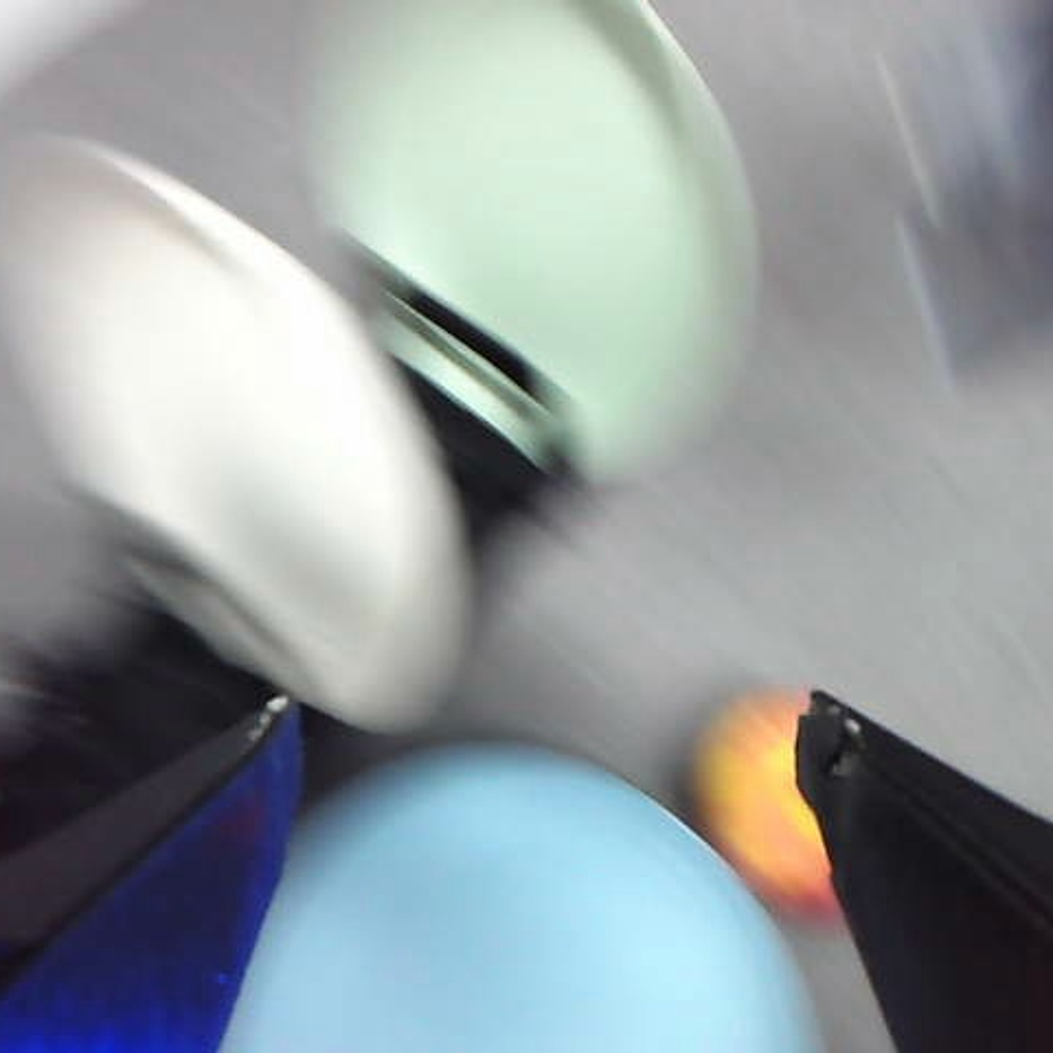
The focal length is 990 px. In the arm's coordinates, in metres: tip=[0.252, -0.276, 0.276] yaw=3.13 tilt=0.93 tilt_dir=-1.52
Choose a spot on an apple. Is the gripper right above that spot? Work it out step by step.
Apple: pixel (768, 790)
Where the gripper would land: (621, 1012)
Offset right in the image ≈ 0.056 m
Offset up in the image ≈ 0.063 m
Image right, in the arm's axes = (cos(yaw), sin(yaw)) = (cos(3.13), sin(3.13)) = (-1.000, 0.012)
Image up, in the arm's axes = (-sin(yaw), cos(yaw)) = (-0.012, -1.000)
Move = offset right × image right + offset up × image up = 0.056 × (-1.000, 0.012) + 0.063 × (-0.012, -1.000) = (-0.057, -0.062) m
Target = tip + move = (0.252, -0.276) + (-0.057, -0.062) = (0.195, -0.338) m
Distance to move = √((-0.057)² + (-0.062)²) = 0.084 m
Lined up (within 0.02 m)? 0.084 ≥ 0.02, so no
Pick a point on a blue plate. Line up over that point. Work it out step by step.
Blue plate: pixel (516, 920)
Where the gripper would land: (621, 1012)
Offset right in the image ≈ -0.038 m
Offset up in the image ≈ 0.032 m
Image right, in the arm's axes = (cos(yaw), sin(yaw)) = (cos(3.13), sin(3.13)) = (-1.000, 0.012)
Image up, in the arm's axes = (-sin(yaw), cos(yaw)) = (-0.012, -1.000)
Move = offset right × image right + offset up × image up = -0.038 × (-1.000, 0.012) + 0.032 × (-0.012, -1.000) = (0.038, -0.032) m
Target = tip + move = (0.252, -0.276) + (0.038, -0.032) = (0.290, -0.308) m
Distance to move = √(0.038² + (-0.032)²) = 0.050 m
Lined up before moving (within 0.02 m)? 0.050 ≥ 0.02, so no
